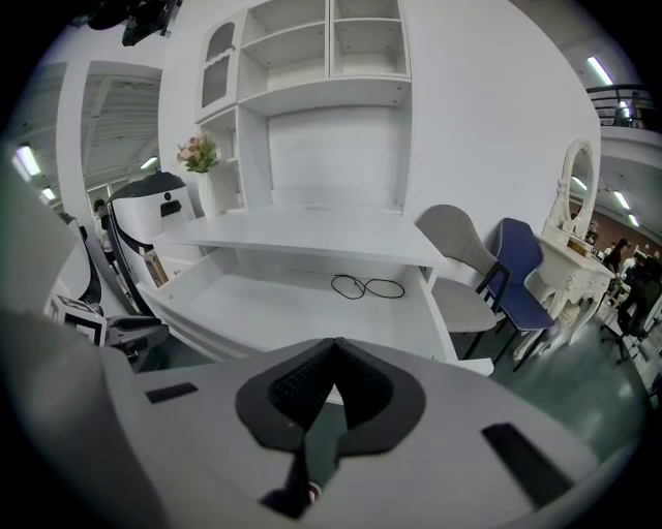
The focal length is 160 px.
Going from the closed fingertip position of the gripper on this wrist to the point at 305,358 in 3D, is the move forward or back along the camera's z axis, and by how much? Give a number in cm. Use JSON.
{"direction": "back", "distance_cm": 2.9}

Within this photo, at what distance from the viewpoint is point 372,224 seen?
43.9 centimetres

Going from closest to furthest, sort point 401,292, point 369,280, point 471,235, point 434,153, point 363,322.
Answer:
point 363,322, point 401,292, point 369,280, point 434,153, point 471,235

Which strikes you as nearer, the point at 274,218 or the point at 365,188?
the point at 274,218

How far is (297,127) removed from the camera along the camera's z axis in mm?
652

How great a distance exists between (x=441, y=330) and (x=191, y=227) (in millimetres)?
812

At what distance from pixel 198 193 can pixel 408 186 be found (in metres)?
1.40

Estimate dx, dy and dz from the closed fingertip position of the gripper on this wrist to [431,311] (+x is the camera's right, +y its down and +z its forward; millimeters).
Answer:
(157, 19, 108)

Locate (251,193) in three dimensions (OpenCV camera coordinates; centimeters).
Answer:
(-40.2, -34.5, 67.2)

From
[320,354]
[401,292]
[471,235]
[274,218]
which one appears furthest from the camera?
[471,235]

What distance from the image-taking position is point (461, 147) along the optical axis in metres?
0.54

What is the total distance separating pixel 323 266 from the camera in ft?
1.43

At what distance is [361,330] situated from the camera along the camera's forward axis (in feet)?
0.93

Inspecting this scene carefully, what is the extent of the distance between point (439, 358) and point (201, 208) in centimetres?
153.4

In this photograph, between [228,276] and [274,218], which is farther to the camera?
[274,218]

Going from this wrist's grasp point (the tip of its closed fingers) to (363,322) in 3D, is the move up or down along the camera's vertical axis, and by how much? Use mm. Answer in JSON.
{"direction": "down", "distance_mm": 63}

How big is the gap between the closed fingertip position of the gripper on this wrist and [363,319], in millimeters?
218

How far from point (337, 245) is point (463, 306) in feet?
2.21

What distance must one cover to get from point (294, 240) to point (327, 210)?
13.74 inches

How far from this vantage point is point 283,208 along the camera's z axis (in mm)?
695

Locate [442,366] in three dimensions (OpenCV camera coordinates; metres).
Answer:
(0.054, 0.051, 0.061)

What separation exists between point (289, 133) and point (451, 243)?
1050 mm

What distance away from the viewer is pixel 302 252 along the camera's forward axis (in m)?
0.30

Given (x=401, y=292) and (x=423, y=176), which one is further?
(x=423, y=176)

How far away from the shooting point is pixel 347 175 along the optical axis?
0.74 m

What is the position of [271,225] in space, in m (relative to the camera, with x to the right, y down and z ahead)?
(-0.185, -0.114, 0.435)

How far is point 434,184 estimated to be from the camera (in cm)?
67.2
